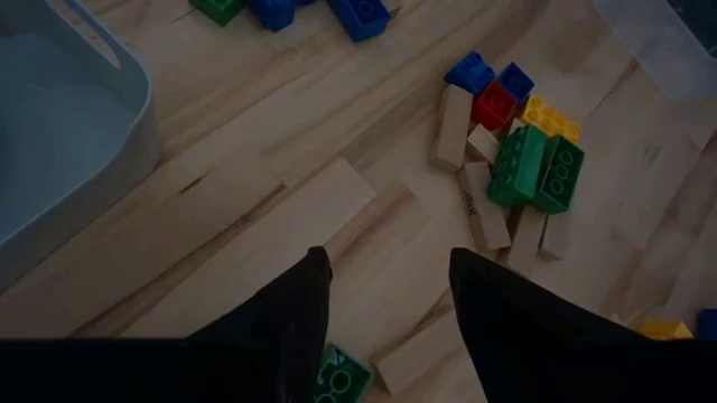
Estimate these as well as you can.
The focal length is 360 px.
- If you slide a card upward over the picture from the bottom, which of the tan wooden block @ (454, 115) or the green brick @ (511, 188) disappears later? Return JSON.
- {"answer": "the tan wooden block"}
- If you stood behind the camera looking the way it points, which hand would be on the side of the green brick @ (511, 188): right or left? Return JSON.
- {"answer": "right"}
